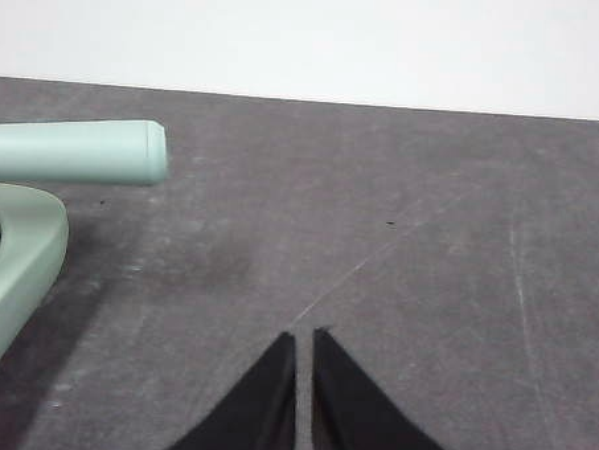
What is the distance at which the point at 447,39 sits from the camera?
68.6cm

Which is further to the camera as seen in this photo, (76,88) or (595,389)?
(76,88)

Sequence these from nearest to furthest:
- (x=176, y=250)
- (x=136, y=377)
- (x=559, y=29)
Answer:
(x=136, y=377)
(x=176, y=250)
(x=559, y=29)

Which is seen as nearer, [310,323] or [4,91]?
[310,323]

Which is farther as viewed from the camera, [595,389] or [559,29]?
[559,29]

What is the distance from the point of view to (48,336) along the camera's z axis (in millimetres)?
331

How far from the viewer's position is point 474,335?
358mm

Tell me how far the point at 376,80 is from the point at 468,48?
0.112 meters

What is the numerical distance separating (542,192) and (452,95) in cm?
22.1

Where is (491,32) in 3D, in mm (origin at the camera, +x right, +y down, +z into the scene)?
(220, -221, 680)

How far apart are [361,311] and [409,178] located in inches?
8.38

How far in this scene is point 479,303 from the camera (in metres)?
0.387

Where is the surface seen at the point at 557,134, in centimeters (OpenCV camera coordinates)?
(29.5, -10.4, 68.1)

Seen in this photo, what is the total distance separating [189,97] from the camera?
709 millimetres

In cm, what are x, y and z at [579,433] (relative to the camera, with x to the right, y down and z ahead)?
(13.8, 10.3, 29.8)

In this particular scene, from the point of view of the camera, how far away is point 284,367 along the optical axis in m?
0.104

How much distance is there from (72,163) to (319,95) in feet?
1.605

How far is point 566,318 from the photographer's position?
1.247 ft

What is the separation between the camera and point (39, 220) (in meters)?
0.328

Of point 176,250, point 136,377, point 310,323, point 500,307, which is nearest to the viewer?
point 136,377

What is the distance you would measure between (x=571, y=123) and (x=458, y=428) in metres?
0.540

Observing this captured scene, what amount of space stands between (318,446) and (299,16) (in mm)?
632

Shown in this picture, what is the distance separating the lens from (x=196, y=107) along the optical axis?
677 mm
